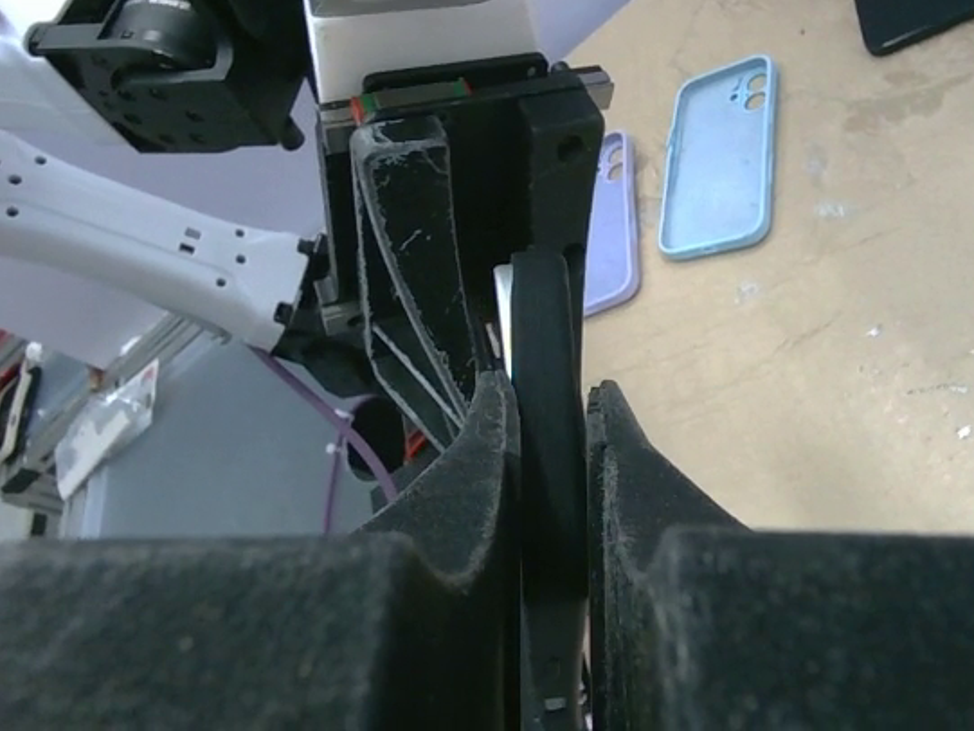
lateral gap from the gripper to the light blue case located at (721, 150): right: 11 centimetres
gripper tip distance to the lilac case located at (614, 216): 43 centimetres
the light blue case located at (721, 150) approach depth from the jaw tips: 34 centimetres
